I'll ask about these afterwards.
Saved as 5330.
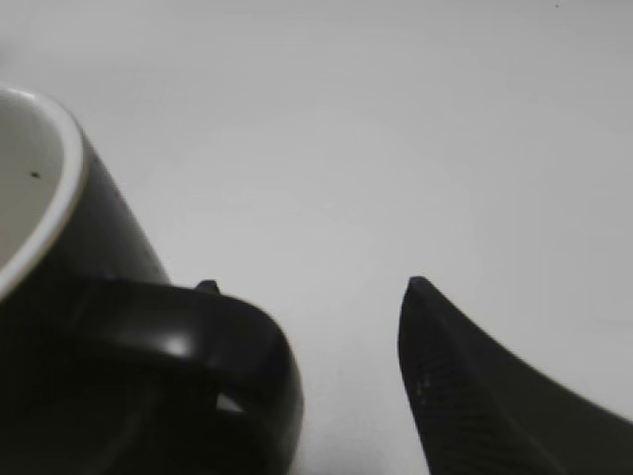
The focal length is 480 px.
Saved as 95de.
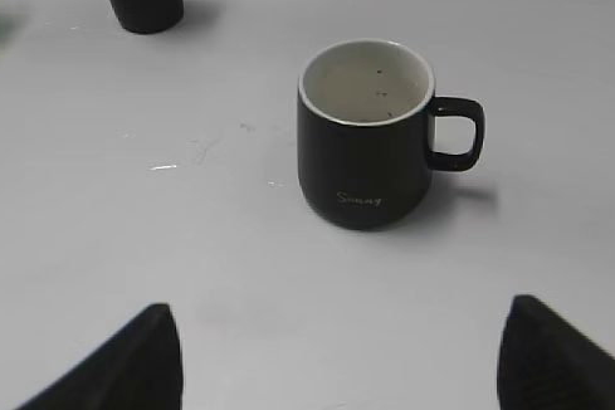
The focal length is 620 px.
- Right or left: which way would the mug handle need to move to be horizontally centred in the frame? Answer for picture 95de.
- Left.
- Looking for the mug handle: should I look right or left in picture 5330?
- Left.
